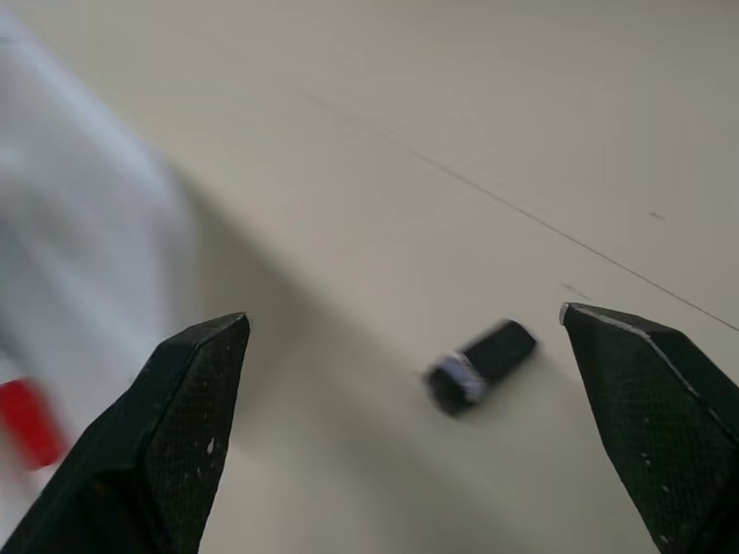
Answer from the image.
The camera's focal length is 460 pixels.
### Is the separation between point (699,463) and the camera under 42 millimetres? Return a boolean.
false

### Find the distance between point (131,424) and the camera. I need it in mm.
59 millimetres.

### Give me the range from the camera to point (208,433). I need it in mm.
About 75 millimetres.

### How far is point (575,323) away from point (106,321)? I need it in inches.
That's roughly 6.8 inches.

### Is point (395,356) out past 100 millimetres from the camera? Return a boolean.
true

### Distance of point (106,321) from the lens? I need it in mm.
Roughly 183 millimetres.

